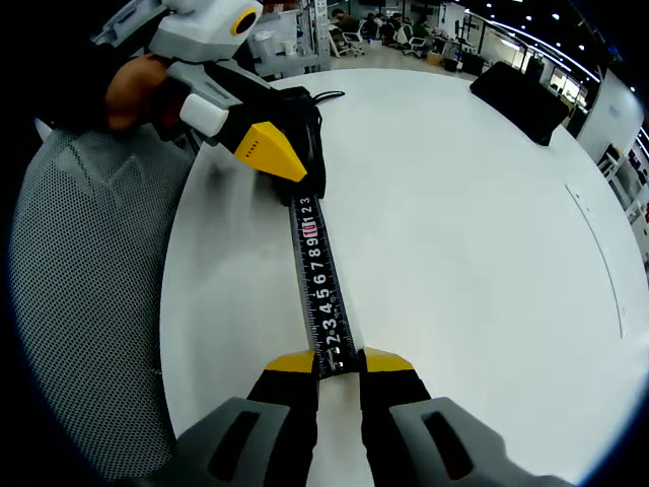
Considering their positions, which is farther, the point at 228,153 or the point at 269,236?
the point at 228,153

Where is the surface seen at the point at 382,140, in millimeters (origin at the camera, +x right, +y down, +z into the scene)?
(58, -126, 222)

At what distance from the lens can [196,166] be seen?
231mm

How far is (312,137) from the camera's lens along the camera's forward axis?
13.7cm

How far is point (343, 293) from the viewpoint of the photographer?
0.143 metres

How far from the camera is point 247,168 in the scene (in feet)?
0.698

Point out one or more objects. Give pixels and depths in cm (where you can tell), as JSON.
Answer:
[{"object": "case", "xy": [299, 143], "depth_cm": 14.0}, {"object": "mesh chair", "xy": [81, 304]}, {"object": "blade", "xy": [317, 279], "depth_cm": 13.3}]

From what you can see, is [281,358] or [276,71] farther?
[276,71]

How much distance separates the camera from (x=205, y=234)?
0.575 ft

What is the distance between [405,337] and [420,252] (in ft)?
0.212

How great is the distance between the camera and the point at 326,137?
0.230 m

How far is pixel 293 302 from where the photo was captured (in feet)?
0.466

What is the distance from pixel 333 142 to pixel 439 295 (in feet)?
0.631

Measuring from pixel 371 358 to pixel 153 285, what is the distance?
0.700ft

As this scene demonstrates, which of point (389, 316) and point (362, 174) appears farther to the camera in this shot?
point (362, 174)

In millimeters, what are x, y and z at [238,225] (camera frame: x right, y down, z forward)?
(-83, -21, 176)

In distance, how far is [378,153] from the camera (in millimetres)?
211

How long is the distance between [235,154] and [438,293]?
0.169 metres
